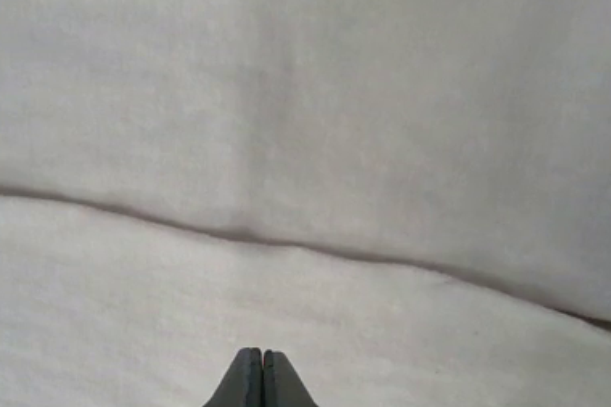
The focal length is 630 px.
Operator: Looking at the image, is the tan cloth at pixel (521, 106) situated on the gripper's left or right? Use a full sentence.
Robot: In this image, the tan cloth at pixel (521, 106) sits on the gripper's right.
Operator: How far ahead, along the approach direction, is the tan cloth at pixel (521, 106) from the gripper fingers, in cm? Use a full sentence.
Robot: The gripper's remaining advance to be level with the tan cloth at pixel (521, 106) is 6.6 cm.
